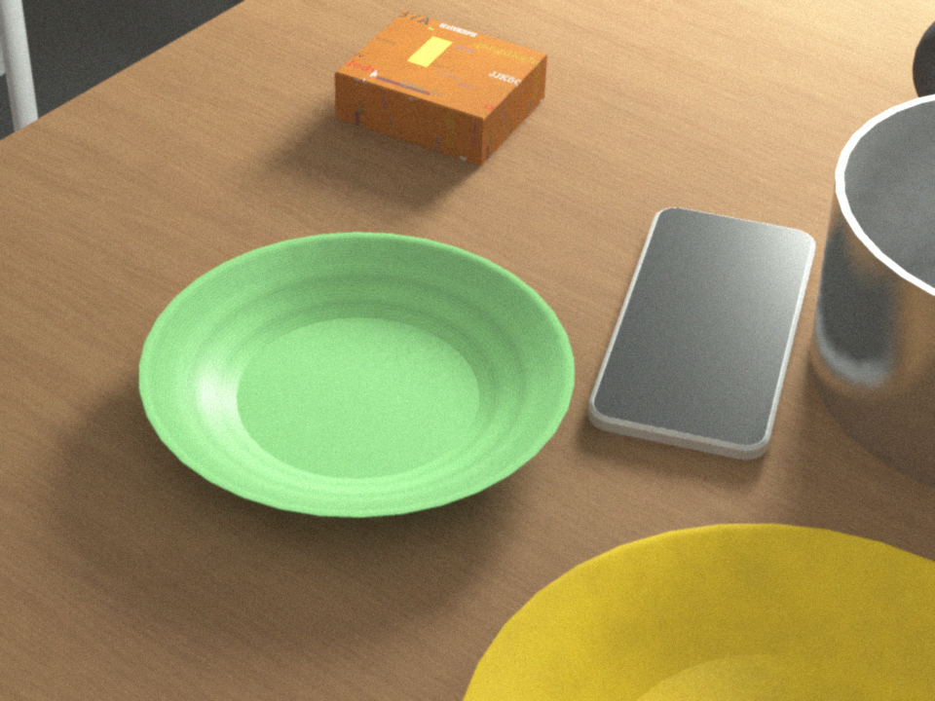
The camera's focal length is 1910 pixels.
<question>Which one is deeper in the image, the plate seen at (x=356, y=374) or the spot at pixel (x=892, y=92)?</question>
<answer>spot at pixel (x=892, y=92)</answer>
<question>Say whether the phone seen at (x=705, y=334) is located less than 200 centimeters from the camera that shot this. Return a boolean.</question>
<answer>true</answer>
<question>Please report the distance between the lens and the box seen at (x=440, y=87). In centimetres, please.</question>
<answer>96.0</answer>
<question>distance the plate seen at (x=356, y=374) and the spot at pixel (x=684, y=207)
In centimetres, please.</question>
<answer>20.4</answer>
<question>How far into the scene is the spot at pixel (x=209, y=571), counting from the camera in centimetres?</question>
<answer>74.3</answer>
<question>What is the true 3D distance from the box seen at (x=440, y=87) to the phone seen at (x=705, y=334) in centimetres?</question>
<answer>20.5</answer>
